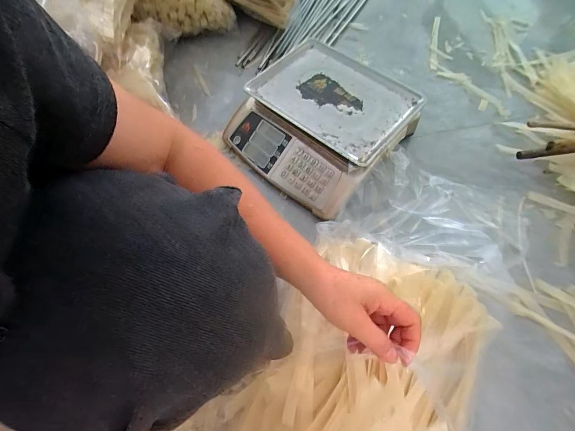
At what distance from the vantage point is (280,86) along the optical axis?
26.97 inches

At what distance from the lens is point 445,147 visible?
2.368ft

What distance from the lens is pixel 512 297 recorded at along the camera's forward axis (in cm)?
54.1

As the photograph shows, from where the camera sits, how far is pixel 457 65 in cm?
86.7

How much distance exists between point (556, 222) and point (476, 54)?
54.1cm

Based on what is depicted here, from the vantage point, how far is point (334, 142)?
0.61 metres

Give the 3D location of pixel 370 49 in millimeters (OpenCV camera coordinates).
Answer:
(250, -498, 894)

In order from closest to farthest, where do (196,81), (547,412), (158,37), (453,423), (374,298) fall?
(374,298), (453,423), (547,412), (158,37), (196,81)

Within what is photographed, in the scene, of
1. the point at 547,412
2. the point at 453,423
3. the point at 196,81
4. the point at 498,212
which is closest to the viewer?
the point at 453,423

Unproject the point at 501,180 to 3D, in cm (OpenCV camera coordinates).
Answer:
(50.3, -8.3, 69.2)

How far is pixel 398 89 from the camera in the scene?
67.8 centimetres

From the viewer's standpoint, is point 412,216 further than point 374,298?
Yes

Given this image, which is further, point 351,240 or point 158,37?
point 158,37

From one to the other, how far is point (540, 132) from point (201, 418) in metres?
0.92

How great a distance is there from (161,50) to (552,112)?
0.98 meters

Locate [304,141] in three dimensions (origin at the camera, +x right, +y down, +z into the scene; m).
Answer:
(0.040, -0.163, 0.665)

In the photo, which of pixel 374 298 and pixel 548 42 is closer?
pixel 374 298

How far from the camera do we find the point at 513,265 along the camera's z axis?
57.2 centimetres

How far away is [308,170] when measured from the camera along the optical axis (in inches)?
25.17

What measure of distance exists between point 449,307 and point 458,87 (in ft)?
2.07

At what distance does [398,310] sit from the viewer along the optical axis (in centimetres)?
30.4

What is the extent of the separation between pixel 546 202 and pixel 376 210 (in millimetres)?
367

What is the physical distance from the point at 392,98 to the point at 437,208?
26.4 centimetres
